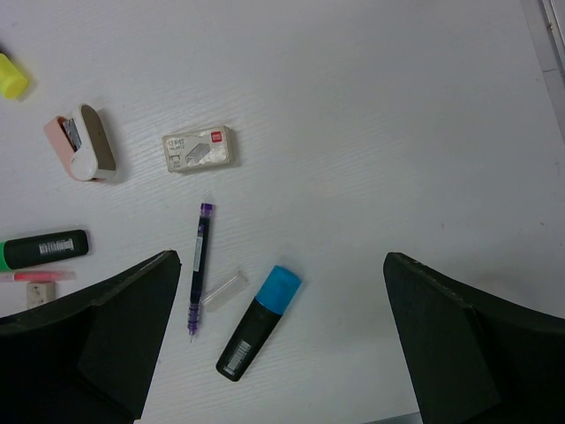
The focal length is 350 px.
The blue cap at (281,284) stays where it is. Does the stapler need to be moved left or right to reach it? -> right
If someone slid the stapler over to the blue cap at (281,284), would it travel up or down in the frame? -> down
